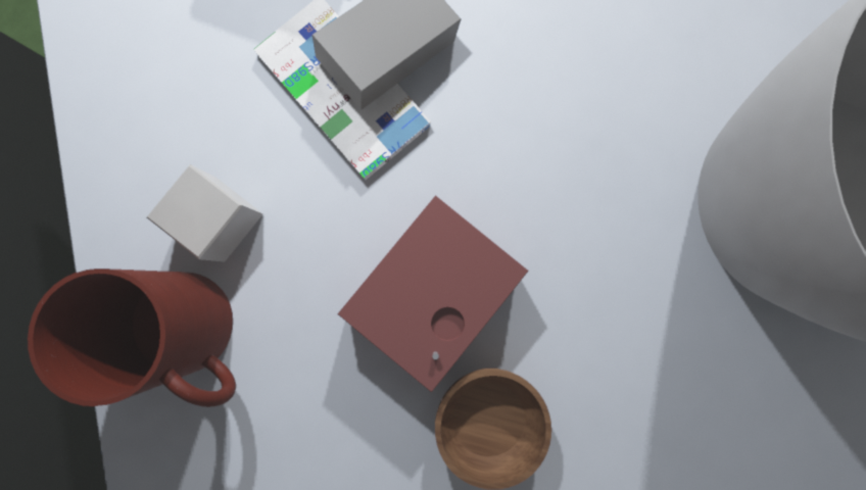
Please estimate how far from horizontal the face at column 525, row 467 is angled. 81 degrees
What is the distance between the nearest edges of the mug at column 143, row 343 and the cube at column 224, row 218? 0.018 m
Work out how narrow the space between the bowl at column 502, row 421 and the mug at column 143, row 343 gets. 0.144 m
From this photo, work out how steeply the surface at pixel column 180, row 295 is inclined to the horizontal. 90 degrees
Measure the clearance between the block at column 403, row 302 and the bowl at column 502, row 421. 0.011 m
